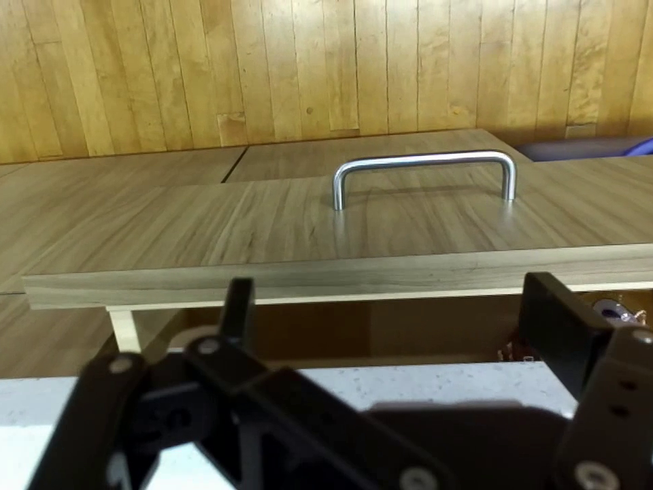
The front-to-back separation from the spot at (217, 380) back to the spot at (263, 234) is 18.0 cm.
The estimated depth of the spot at (297, 115) from the camera is 100.8 cm.
Looking at the spot at (571, 336) and the spot at (139, 226), what sits nearer the lens is the spot at (571, 336).
The spot at (599, 455) has a depth from the camera of 7.5 cm.
The spot at (599, 455) lies at a distance from the spot at (217, 380) of about 6.6 cm.
From the viewpoint of this photo, the spot at (115, 148) is 103.4 cm away.
